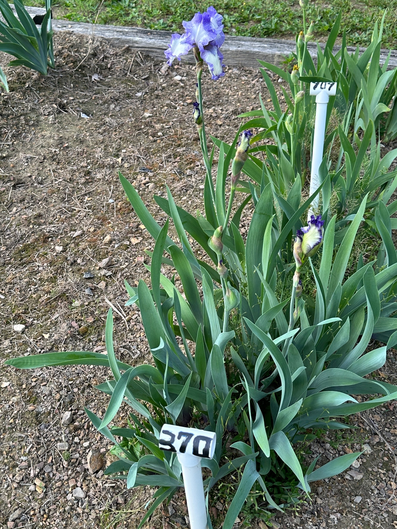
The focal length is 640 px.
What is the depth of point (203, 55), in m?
1.227
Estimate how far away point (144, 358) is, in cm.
177.5
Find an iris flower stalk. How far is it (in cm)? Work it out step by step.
Pixel: (204, 52)
Edge pixels: (199, 12), (213, 201)
Size in pixels = √((213 - 199)² + (201 - 12)²) = 190 px
True size ≈ 36.1 cm
Distance from the camera = focal length × true size / size in pixels = 640 × 36.1 / 190 = 121.6 cm
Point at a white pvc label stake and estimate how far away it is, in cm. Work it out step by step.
Pixel: (319, 136)
Edge pixels: (308, 219), (324, 82)
Size in pixels = √((324 - 308)² + (219 - 82)²) = 138 px
True size ≈ 36.7 cm
Distance from the camera = focal length × true size / size in pixels = 640 × 36.7 / 138 = 170.2 cm
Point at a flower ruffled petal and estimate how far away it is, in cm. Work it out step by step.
Pixel: (312, 235)
Edge pixels: (306, 255), (318, 215)
Size in pixels = √((318 - 306)² + (255 - 215)²) = 42 px
True size ≈ 7.3 cm
Distance from the camera = focal length × true size / size in pixels = 640 × 7.3 / 42 = 111.2 cm
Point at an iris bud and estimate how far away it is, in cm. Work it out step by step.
Pixel: (240, 156)
Edge pixels: (232, 186), (247, 131)
Size in pixels = √((247 - 232)² + (186 - 131)²) = 57 px
True size ≈ 10.5 cm
Distance from the camera = focal length × true size / size in pixels = 640 × 10.5 / 57 = 117.9 cm
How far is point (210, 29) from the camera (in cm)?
120.3
